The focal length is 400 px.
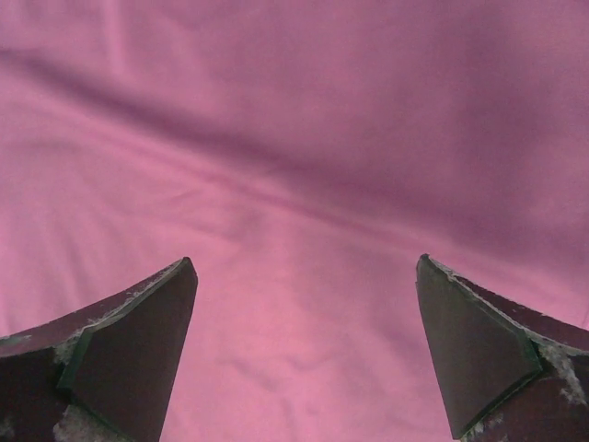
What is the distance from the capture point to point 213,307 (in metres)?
0.241

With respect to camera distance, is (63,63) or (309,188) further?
(63,63)

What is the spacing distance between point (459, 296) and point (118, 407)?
3.50 inches

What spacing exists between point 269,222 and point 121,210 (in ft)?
0.339

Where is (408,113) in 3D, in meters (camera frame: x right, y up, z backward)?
(0.052, 0.048, -0.178)

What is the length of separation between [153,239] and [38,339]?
17.5 cm

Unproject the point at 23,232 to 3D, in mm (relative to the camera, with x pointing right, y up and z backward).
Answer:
(-197, -8, -294)

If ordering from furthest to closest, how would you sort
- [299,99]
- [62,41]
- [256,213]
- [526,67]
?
[62,41]
[256,213]
[299,99]
[526,67]

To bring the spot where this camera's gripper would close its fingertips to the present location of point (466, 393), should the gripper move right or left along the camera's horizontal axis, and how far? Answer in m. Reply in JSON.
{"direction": "right", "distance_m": 0.041}

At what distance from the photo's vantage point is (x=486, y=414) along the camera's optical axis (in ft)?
0.297

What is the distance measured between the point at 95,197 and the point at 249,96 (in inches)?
5.07

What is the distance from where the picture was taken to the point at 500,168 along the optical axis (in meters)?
0.168

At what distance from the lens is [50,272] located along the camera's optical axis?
0.292m

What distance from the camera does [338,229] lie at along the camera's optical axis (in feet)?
0.660

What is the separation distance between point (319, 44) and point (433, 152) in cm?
7.3

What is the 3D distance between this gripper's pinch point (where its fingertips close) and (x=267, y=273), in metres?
0.076

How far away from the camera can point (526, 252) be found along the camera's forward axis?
170mm

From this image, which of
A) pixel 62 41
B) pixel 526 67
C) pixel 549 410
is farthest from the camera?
pixel 62 41

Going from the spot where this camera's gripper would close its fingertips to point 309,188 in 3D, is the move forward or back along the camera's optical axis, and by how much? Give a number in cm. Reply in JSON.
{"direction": "forward", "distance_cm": 5.3}

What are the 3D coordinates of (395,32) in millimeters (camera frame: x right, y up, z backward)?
(45, 83, -174)

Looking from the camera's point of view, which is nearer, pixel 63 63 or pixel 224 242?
pixel 224 242

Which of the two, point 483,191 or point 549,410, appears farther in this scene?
point 483,191

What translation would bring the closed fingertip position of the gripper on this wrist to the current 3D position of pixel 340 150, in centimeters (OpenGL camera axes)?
(1.8, 5.2, -4.4)

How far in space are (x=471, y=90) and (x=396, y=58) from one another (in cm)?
3.6

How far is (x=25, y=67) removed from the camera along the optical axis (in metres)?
0.263

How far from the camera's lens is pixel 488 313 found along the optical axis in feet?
0.300

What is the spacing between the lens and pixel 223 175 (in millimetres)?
221
